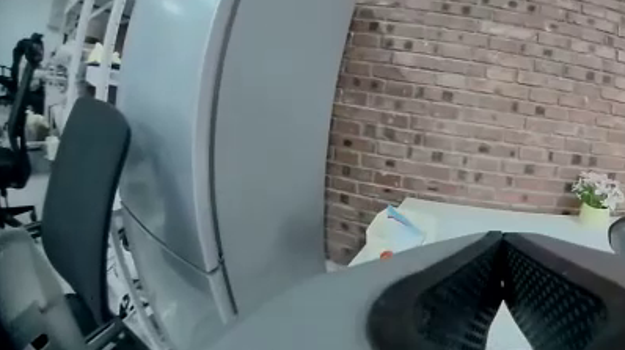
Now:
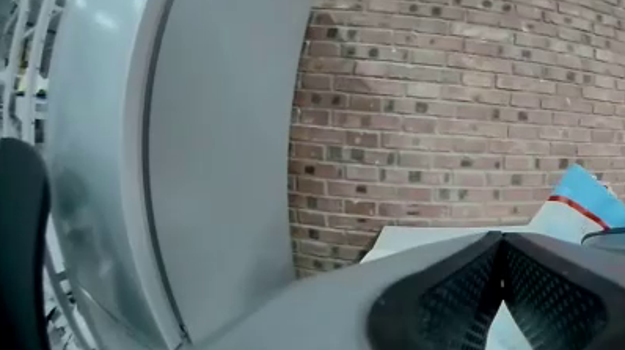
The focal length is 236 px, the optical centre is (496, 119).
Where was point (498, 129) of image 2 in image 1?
[516, 121]
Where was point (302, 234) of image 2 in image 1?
[334, 198]
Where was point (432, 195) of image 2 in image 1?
[451, 175]
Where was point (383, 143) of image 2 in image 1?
[412, 125]
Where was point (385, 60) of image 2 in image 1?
[418, 52]
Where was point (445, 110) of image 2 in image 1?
[468, 100]
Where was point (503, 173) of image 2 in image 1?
[517, 162]
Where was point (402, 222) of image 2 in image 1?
[422, 195]
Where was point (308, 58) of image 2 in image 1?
[352, 47]
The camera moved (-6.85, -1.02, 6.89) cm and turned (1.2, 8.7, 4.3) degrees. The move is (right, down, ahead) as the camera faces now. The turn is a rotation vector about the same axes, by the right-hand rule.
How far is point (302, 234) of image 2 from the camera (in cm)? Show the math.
In image 1: (334, 198)
Lens distortion: too large to triangulate
Depth: about 63.8 cm
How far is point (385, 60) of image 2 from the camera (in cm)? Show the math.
In image 1: (418, 52)
Lens distortion: too large to triangulate
Depth: about 73.0 cm
